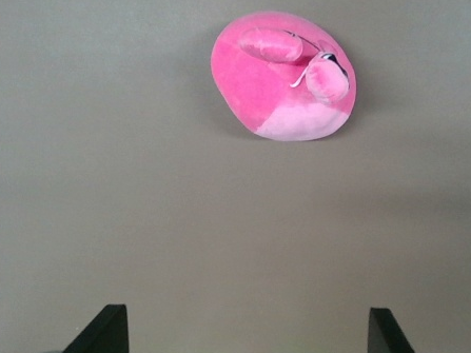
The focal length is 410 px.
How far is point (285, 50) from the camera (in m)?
0.386
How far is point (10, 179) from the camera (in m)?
0.641
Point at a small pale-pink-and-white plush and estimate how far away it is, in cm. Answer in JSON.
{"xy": [281, 82], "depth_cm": 43.5}
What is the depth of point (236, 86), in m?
0.462
